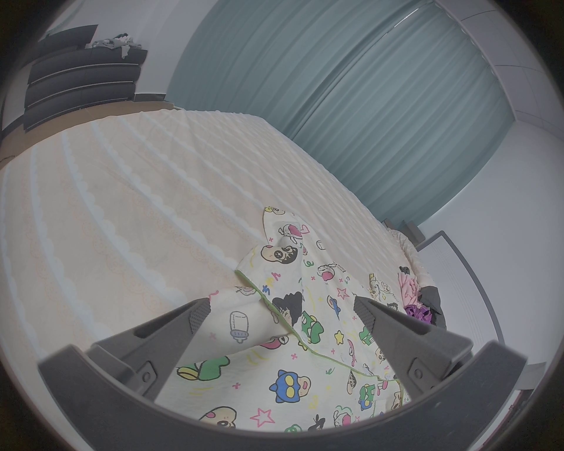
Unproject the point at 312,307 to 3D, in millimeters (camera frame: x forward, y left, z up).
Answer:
(217, -49, -128)

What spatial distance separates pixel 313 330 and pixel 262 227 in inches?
7.36

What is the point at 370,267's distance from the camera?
0.468 metres

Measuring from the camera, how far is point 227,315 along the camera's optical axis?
0.145 m

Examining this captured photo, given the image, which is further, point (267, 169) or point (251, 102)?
point (251, 102)

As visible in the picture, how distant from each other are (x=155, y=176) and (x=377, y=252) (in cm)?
80.6

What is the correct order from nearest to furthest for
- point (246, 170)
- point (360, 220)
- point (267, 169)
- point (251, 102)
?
1. point (246, 170)
2. point (267, 169)
3. point (360, 220)
4. point (251, 102)

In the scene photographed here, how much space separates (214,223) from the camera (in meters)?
0.217

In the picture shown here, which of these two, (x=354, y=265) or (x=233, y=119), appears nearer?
(x=354, y=265)

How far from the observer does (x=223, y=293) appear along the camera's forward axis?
5.89 inches

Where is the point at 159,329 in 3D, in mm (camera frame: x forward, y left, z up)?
(45, 52, -44)

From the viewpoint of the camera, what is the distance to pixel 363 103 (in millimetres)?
955

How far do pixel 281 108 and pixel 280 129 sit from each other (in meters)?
0.193

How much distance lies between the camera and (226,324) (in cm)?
13.8

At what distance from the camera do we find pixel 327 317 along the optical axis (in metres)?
0.215

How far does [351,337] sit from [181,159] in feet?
1.542

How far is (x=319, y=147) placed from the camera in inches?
49.47

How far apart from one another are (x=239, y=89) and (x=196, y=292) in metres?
1.638

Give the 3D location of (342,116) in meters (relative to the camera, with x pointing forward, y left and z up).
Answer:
(1.062, -0.516, 0.919)

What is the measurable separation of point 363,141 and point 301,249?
138.8 cm

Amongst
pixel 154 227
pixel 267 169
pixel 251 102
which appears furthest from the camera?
pixel 251 102

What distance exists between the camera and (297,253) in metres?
0.199

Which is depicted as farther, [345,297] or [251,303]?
[345,297]
